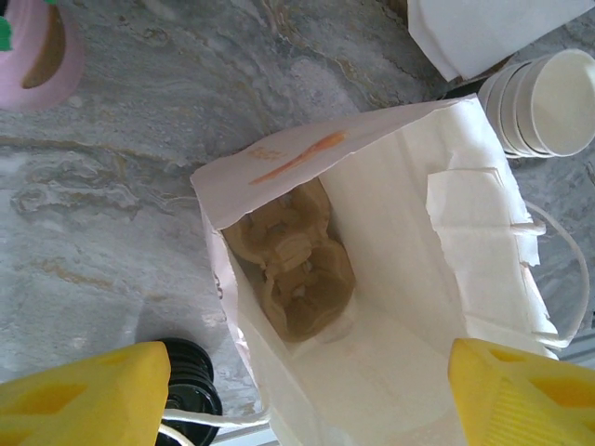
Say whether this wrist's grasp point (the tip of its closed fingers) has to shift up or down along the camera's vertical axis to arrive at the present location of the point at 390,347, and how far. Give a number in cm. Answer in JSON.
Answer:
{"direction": "down", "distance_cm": 7.8}

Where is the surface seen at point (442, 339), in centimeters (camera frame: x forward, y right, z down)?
(28.3, 11.0, 9.0)

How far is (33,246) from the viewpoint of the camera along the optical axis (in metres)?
0.334

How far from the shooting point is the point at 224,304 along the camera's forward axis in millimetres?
133

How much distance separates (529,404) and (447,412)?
0.229 m

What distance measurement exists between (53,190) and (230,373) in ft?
0.873

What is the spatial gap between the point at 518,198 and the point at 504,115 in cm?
19.8

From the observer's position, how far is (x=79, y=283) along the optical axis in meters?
0.352

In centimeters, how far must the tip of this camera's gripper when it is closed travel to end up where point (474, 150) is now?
12.0

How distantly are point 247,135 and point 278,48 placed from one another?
9.4 cm

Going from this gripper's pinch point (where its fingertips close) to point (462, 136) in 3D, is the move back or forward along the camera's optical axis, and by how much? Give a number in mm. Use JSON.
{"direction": "forward", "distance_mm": 64}

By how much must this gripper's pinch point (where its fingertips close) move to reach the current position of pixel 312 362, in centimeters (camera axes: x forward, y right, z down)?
(27.0, 0.9, 10.4)

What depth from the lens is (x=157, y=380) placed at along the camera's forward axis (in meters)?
0.087

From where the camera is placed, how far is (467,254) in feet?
0.657

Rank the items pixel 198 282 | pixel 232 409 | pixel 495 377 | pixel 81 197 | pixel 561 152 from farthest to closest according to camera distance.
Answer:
pixel 232 409, pixel 198 282, pixel 81 197, pixel 561 152, pixel 495 377

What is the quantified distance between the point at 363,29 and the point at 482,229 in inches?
12.14

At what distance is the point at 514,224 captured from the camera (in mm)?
169

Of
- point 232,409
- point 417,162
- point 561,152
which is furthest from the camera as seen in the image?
point 232,409

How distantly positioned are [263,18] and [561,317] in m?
0.640

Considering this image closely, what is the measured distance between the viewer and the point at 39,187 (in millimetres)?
327

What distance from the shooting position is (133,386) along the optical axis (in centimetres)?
7.6

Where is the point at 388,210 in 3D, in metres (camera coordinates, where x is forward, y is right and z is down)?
(0.274, 0.065, -0.010)

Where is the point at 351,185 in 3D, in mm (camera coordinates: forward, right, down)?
(313, 43, -33)

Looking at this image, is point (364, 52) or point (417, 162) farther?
point (364, 52)

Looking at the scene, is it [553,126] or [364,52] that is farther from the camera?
[364,52]

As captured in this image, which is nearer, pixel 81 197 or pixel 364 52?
pixel 81 197

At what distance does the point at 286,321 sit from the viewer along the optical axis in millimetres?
393
